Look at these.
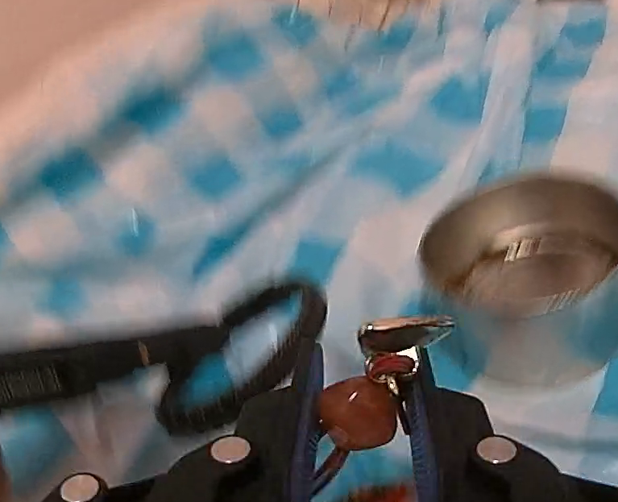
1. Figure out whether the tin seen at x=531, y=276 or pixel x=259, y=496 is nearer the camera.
Pixel x=259, y=496.
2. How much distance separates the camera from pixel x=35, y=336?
About 331 mm.
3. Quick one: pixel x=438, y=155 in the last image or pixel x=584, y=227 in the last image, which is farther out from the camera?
Pixel x=438, y=155 in the last image.
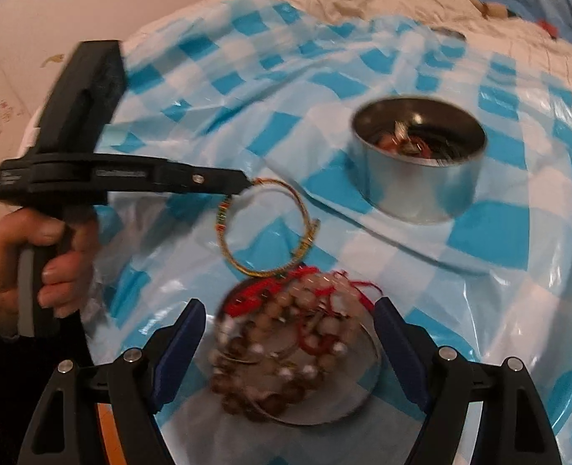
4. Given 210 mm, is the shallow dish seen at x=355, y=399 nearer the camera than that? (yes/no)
Yes.
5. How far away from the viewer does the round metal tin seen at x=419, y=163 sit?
About 122 mm.
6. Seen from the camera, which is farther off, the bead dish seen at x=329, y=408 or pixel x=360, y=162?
Pixel x=360, y=162.
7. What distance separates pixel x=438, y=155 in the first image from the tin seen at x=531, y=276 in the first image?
About 145 mm.
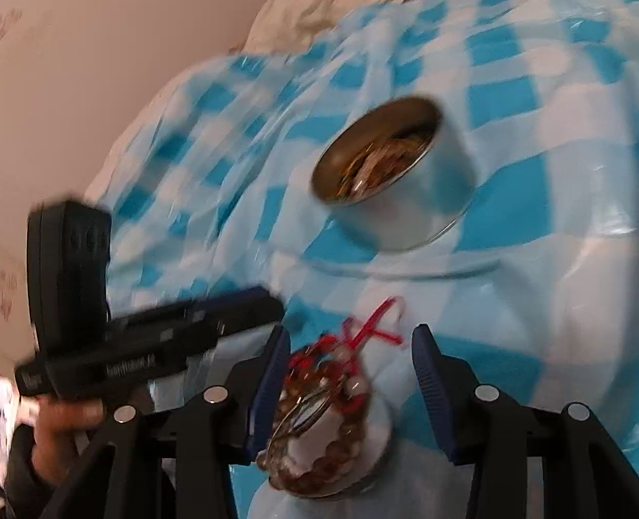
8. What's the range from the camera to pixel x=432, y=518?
About 86 mm.
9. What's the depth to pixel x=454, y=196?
About 161 mm.
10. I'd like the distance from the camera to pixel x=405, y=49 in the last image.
About 331 mm.
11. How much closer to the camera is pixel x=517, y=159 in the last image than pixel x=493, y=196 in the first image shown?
94 mm.
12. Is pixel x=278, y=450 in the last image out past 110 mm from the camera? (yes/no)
Yes.
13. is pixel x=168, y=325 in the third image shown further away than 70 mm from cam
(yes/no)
Yes.
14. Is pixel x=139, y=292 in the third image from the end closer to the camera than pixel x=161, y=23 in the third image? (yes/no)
Yes.
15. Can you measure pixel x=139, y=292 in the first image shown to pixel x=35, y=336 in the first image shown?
About 96 mm.
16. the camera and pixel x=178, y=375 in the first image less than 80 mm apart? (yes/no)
No.
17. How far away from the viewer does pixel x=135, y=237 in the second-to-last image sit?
About 216 mm.
